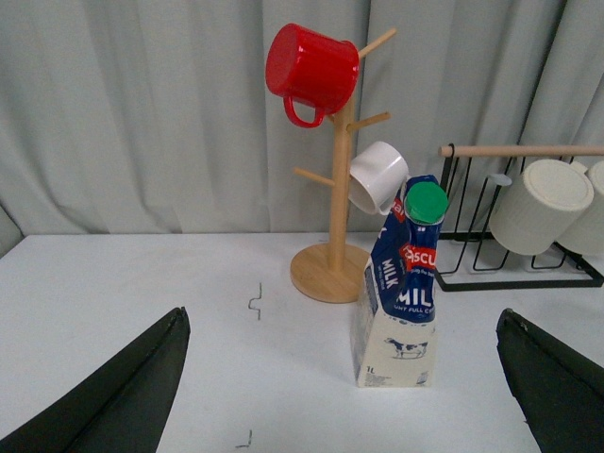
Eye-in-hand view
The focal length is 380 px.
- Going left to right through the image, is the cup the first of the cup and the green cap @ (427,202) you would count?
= yes
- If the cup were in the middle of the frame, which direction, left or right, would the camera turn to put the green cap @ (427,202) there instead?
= right
